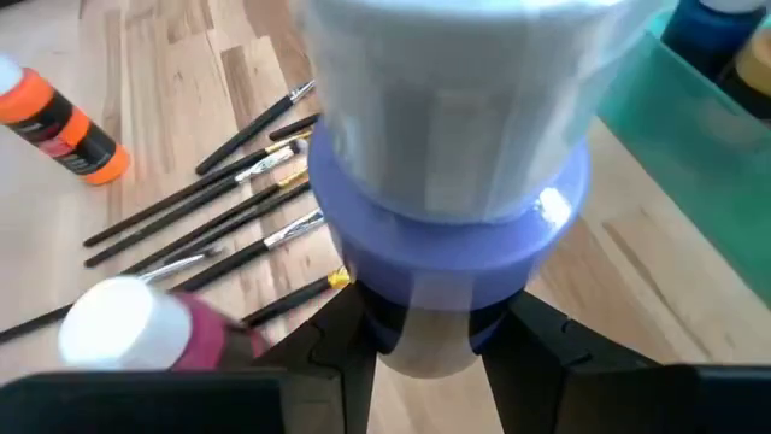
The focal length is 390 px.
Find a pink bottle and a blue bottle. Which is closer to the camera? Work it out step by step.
Pink bottle: pixel (135, 327), depth: about 10.7 cm
Blue bottle: pixel (713, 24), depth: about 16.5 cm
Compare the depths: 10.7 < 16.5
Closer to the camera: pink bottle
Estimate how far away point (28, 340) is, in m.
0.220
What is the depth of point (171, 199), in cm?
25.3
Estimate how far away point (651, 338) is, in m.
0.176
